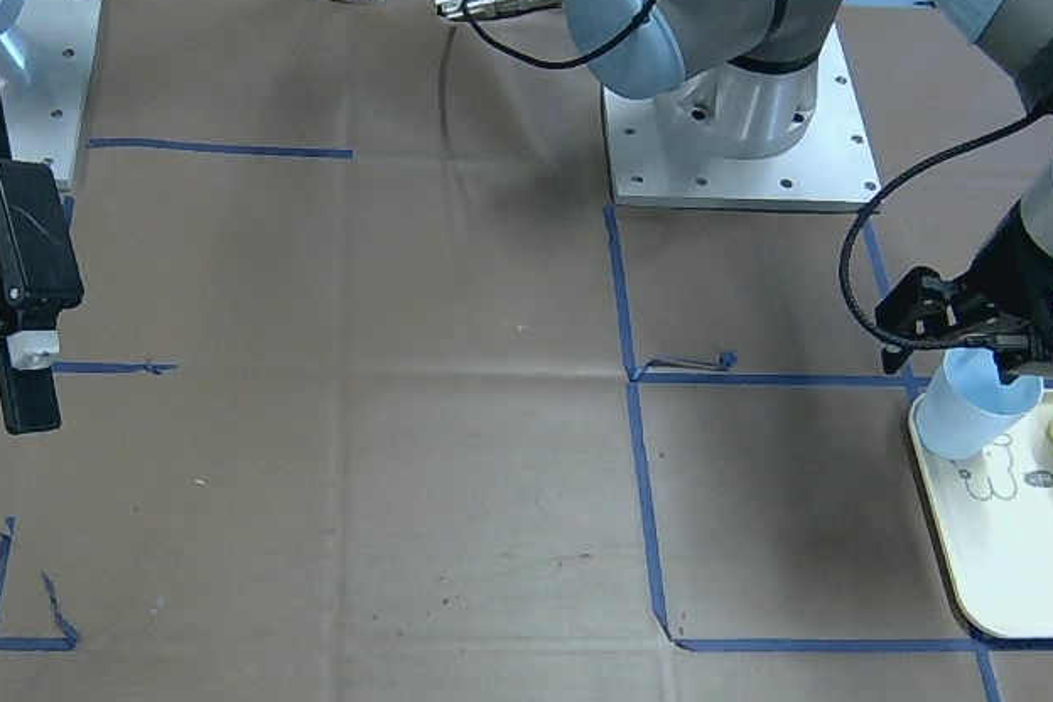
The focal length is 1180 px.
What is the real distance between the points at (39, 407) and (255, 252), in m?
0.589
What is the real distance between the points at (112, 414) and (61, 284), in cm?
49.2
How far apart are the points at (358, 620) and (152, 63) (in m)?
0.619
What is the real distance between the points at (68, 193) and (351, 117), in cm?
27.1
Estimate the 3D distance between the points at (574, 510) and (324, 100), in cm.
48.3
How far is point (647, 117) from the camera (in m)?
1.109
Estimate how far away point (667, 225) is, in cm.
107.1
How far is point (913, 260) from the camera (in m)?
1.059
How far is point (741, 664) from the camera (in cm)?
86.1
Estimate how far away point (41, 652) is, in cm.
83.9
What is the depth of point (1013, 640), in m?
0.875
